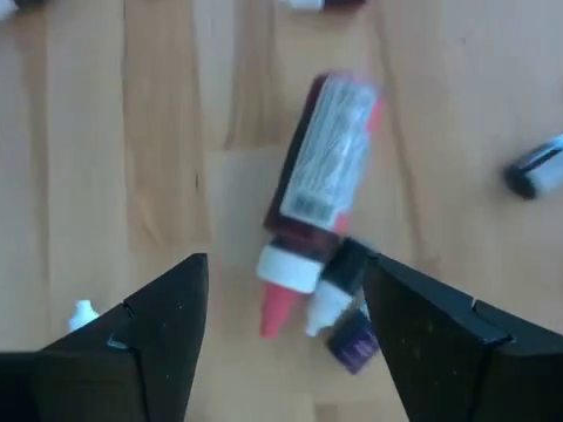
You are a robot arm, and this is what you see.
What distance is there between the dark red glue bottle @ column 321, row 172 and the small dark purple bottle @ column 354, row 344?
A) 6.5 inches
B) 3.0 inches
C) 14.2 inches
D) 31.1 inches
B)
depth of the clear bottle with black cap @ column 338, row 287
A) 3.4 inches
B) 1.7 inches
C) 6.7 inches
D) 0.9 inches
C)
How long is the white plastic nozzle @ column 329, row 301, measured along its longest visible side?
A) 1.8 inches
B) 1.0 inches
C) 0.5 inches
B)
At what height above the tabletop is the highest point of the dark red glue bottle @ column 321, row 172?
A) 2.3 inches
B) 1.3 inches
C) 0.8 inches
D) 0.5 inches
B)
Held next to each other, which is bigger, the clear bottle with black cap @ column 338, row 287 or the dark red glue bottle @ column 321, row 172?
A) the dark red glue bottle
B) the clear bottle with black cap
A)
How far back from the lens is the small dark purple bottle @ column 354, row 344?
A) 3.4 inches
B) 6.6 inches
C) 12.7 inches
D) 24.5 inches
B)
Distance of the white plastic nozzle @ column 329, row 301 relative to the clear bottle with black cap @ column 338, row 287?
0.3 inches.
